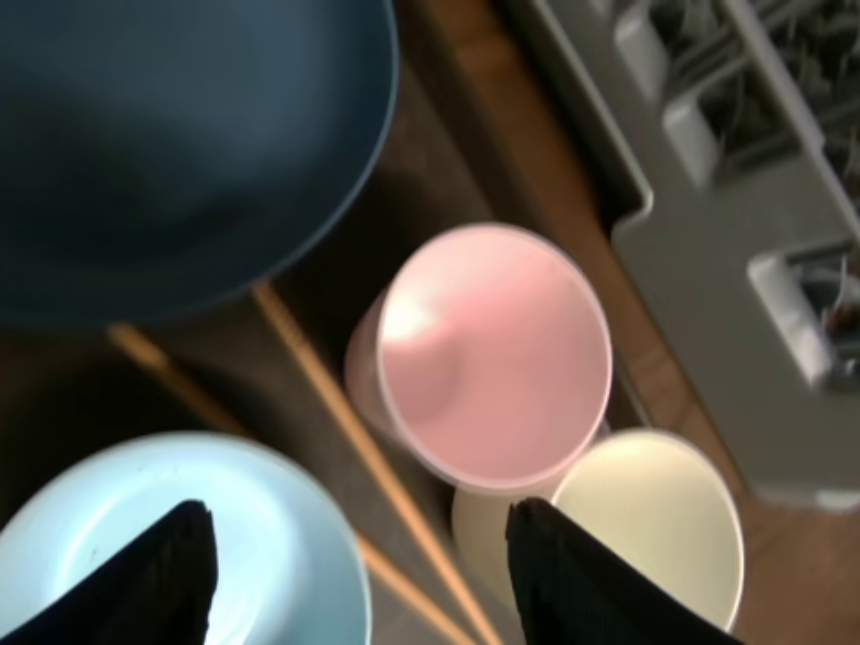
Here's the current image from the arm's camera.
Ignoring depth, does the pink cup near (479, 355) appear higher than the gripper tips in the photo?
Yes.

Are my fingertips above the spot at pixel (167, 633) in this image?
Yes.

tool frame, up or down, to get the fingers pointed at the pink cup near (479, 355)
Down.

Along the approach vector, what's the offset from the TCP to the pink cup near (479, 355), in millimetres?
130 millimetres.

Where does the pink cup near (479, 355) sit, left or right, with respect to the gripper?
Right.

